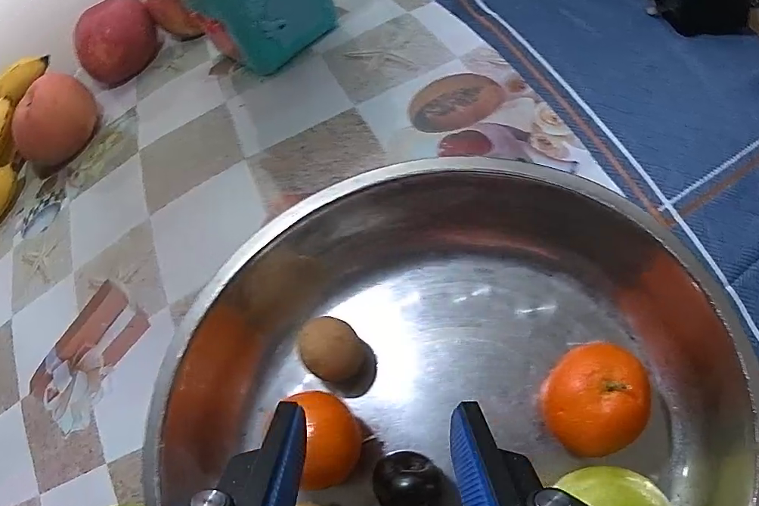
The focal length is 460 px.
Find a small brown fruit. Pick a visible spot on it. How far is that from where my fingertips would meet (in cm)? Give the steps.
Where the fingertips would meet: pixel (378, 424), depth ≈ 12.9 cm
Small brown fruit: pixel (332, 351), depth ≈ 17.3 cm
Ahead = object depth - fingertip depth = 17.3 - 12.9 = 4.4 cm
Right of the fingertips ≈ -1.7 cm
Down from the fingertips ≈ -1.6 cm
Straight-line distance = sqrt(ahead^2 + right^2 + down^2) = sqrt(4.4^2 + (-1.7)^2 + (-1.6)^2) = 5.0 cm
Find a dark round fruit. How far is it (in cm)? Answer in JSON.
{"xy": [407, 484], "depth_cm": 14.7}
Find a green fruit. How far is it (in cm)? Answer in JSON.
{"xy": [622, 495], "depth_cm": 12.1}
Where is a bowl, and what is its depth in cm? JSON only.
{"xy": [471, 269], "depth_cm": 19.2}
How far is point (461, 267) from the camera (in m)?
0.193
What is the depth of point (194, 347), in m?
0.176
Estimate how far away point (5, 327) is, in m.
0.248
